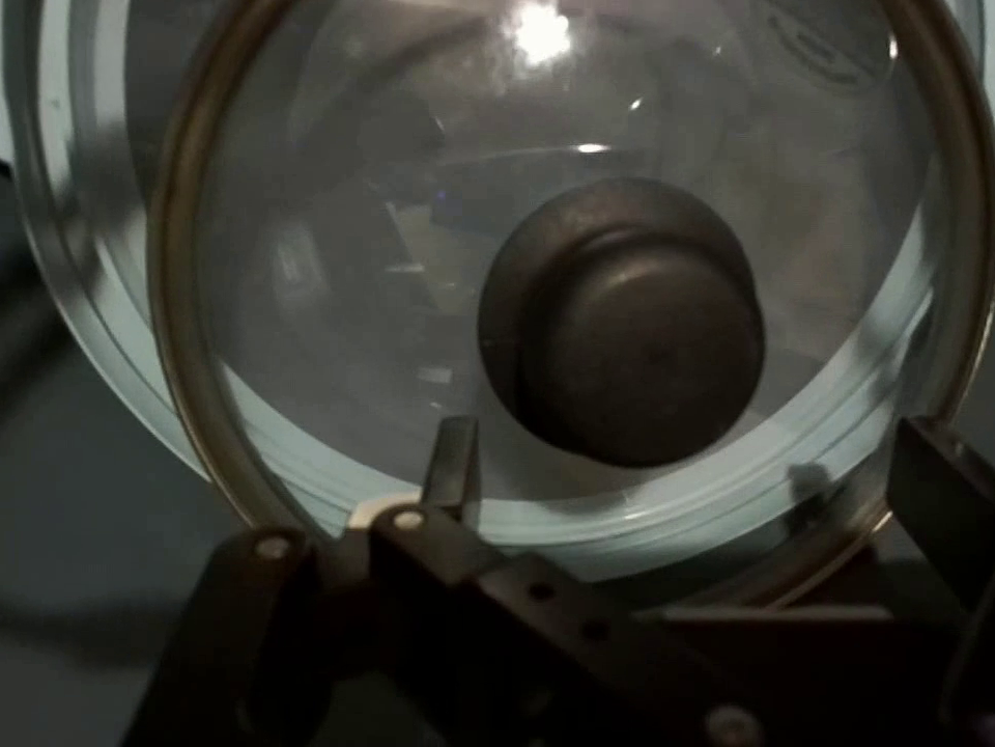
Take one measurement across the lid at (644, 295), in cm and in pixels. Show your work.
Real span ≈ 18.9 cm
Edge pixels: (151, 295), (991, 295)
Span in pixels = 991 - 151 = 840 px
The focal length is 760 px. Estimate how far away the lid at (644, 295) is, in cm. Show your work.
Depth = focal length × real span / span in pixels = 760 × 18.9 / 840 = 17.1 cm
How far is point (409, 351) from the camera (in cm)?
17.5
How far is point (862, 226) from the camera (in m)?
0.182
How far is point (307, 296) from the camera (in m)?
0.168
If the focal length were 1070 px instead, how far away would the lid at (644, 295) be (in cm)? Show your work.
Depth = focal length × real span / span in pixels = 1070 × 18.9 / 840 = 24.1 cm
